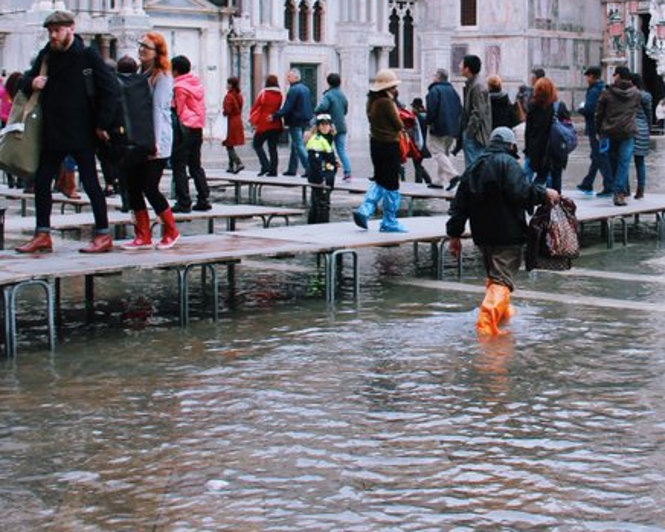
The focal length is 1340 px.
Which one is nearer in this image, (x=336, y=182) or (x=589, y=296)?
(x=589, y=296)

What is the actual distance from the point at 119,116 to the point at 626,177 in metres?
6.72

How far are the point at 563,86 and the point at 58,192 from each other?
3170cm

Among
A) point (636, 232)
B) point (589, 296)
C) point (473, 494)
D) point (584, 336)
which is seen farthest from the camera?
point (636, 232)

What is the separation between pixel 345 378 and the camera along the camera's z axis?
749 cm

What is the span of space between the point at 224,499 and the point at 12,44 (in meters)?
30.0

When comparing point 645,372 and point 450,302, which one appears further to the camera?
point 450,302

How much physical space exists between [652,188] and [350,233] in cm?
980

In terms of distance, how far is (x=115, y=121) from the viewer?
9.18m

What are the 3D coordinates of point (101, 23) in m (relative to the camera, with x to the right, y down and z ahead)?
(-5.85, -6.16, 34.18)

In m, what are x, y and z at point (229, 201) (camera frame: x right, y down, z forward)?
(-1.37, -0.86, 18.09)

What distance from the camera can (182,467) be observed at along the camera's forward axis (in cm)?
584

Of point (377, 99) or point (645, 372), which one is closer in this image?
point (645, 372)

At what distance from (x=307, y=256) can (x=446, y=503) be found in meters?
8.30

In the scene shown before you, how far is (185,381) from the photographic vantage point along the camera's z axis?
7493 mm

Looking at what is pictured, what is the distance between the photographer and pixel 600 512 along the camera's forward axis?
5.11 meters

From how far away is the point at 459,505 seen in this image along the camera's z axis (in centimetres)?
524

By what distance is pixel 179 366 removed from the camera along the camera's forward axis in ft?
26.0

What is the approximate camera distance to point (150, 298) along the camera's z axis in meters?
10.7

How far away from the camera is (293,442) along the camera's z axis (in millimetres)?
6180

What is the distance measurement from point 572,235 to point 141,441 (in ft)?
11.9

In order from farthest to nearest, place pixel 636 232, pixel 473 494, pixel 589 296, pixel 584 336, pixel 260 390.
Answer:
pixel 636 232, pixel 589 296, pixel 584 336, pixel 260 390, pixel 473 494

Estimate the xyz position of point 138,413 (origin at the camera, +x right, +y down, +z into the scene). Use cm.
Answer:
(-95, 73, 677)
